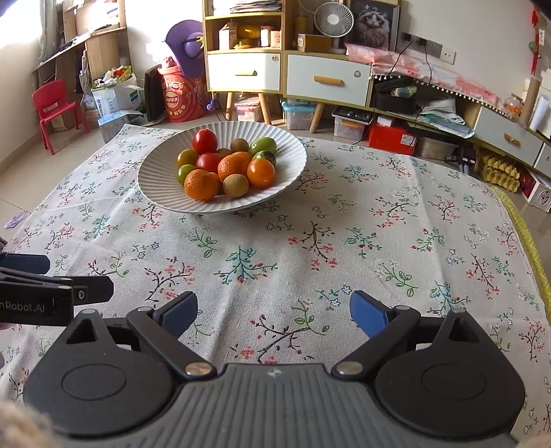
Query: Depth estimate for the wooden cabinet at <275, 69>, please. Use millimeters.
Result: roughly 965 millimeters
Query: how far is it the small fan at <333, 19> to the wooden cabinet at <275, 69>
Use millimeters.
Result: roughly 374 millimeters
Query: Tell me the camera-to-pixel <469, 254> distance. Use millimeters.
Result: roughly 235 millimeters
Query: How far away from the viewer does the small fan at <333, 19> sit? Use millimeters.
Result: roughly 815 millimeters
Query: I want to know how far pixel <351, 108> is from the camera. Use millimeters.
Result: roughly 1052 millimeters
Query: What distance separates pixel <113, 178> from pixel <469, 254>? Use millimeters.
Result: roughly 501 millimeters
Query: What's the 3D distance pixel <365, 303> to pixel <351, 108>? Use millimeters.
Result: roughly 1168 millimeters
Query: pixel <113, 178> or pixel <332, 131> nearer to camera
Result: pixel <113, 178>
